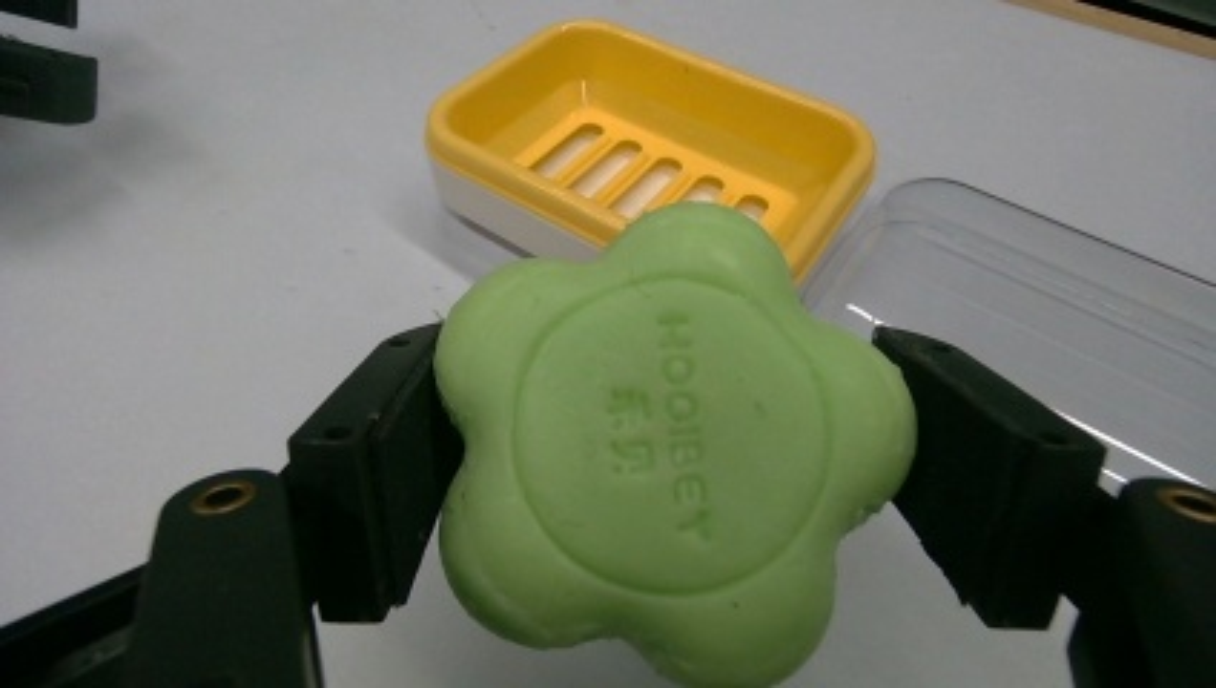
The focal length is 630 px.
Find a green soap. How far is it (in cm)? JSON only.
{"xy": [686, 422], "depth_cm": 6.8}
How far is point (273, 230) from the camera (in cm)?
21.6
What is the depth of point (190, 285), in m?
0.200
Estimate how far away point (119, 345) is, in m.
0.186
